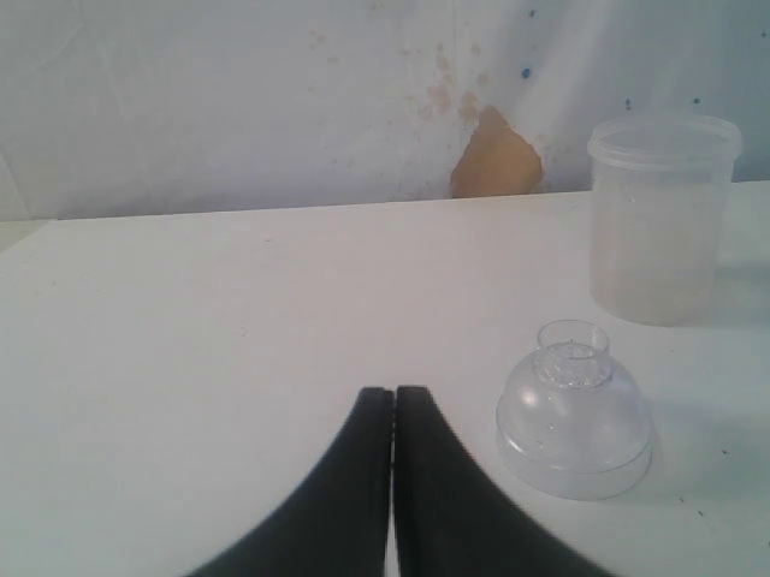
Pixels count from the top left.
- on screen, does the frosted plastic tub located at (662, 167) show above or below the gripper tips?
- Above
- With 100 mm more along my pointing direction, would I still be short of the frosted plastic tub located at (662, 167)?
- Yes
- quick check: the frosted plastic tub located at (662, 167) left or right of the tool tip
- Right
